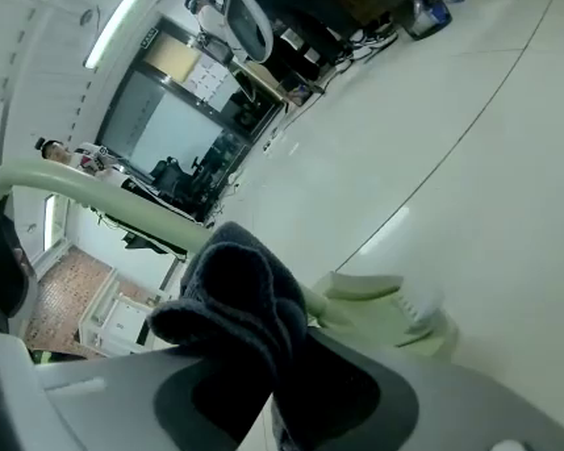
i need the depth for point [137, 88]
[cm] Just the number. 258.9
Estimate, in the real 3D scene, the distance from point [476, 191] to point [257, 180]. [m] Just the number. 1.154
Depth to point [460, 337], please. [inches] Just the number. 4.9
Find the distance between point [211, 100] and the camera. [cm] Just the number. 288.1
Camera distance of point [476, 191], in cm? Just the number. 17.5
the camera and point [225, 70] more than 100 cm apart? Yes
